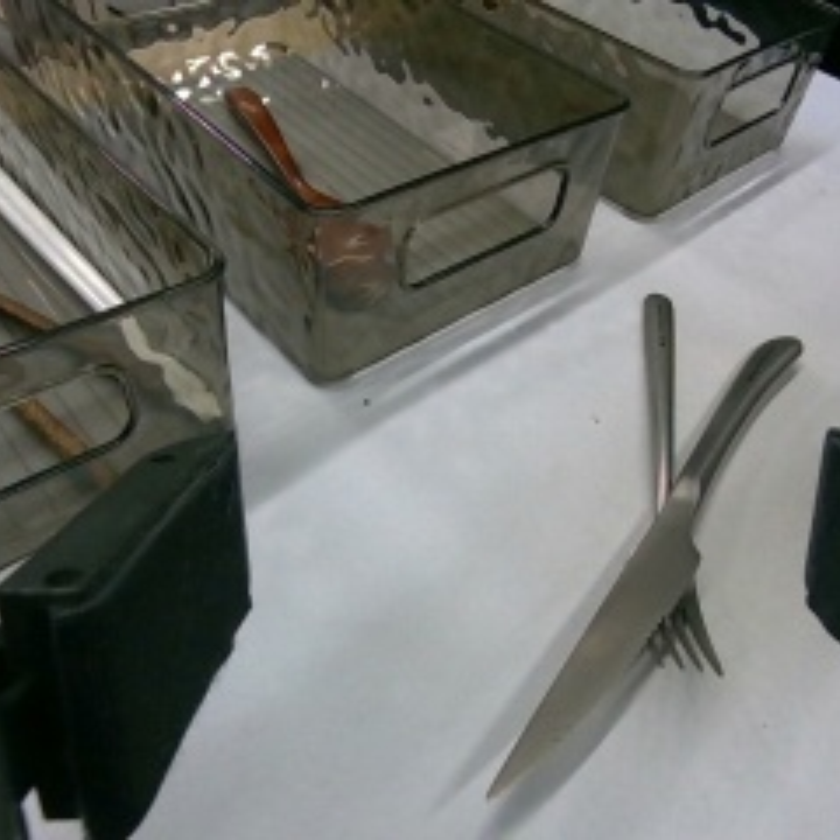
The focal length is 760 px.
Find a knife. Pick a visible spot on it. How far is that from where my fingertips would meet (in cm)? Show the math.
Where the fingertips would meet: pixel (533, 470), depth ≈ 11.4 cm
Knife: pixel (663, 565), depth ≈ 23.3 cm
Forward = object depth − fingertip depth = 23.3 − 11.4 = 11.9 cm
Right of the fingertips ≈ 5.0 cm
Down from the fingertips ≈ 3.7 cm
Total distance = √(forward² + right² + down²) = √(11.9² + 5.0² + 3.7²) = 13.4 cm
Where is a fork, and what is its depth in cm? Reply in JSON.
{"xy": [684, 635], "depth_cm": 23.0}
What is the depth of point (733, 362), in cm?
32.2
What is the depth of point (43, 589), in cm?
6.4
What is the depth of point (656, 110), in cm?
34.7
